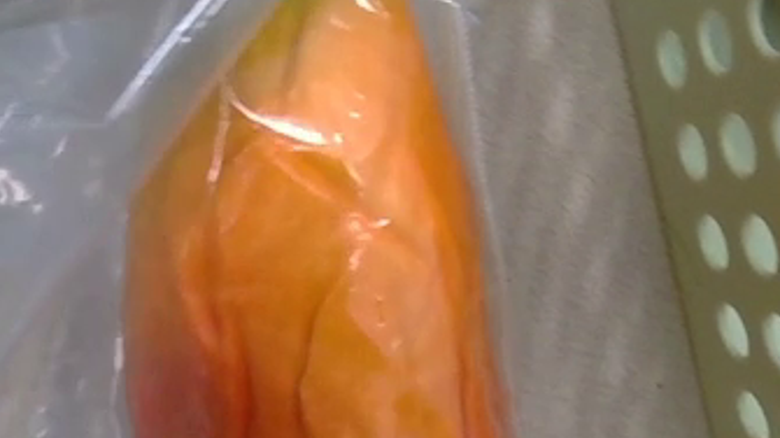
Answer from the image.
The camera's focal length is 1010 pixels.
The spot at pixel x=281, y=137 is five centimetres above the table.
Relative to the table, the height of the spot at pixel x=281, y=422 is six centimetres.
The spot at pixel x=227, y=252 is five centimetres above the table.
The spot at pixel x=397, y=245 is five centimetres above the table.
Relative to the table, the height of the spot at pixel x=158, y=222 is four centimetres.
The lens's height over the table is eighteen centimetres.
